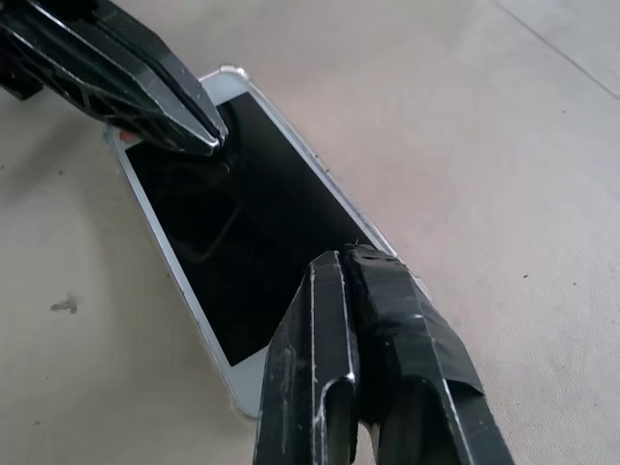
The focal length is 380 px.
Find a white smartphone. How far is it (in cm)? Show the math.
Position in the image: (239, 227)
Opposite edges: (174, 277), (338, 188)
Span in pixels = √((338 - 174)² + (277 - 188)²) = 187 px
True span ≈ 5.5 cm
Depth = focal length · true span / span in pixels = 380 · 5.5 / 187 = 11.2 cm
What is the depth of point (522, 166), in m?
0.123
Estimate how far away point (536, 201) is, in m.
0.117
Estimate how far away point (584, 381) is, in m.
0.096
